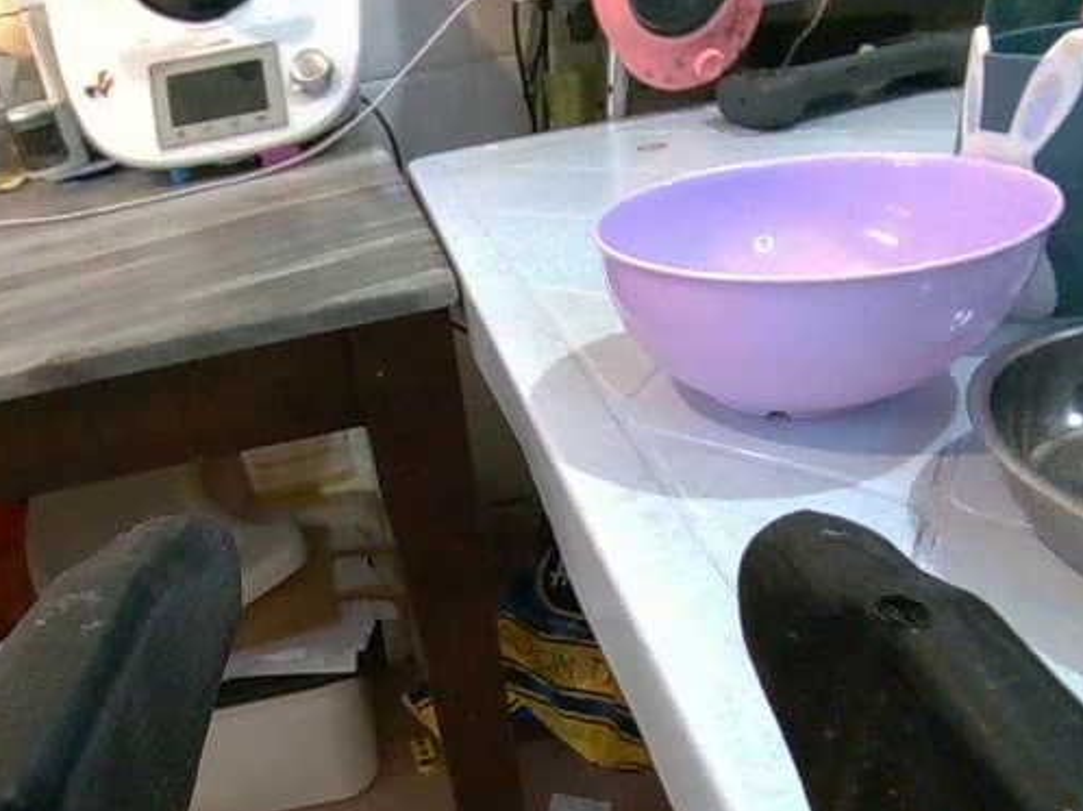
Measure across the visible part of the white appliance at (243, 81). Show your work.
Actual span ≈ 26.3 cm
Edge pixels: (64, 81), (357, 81)
Span in pixels = 357 − 64 = 293 px
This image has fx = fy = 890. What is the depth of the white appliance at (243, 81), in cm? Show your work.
Depth = focal length × actual span ÷ span in pixels = 890 × 26.3 ÷ 293 = 79.9 cm
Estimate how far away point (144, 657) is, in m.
0.07
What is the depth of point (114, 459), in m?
0.54
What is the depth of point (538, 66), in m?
0.96
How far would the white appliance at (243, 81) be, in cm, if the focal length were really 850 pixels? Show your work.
Depth = focal length × actual span ÷ span in pixels = 850 × 26.3 ÷ 293 = 76.3 cm
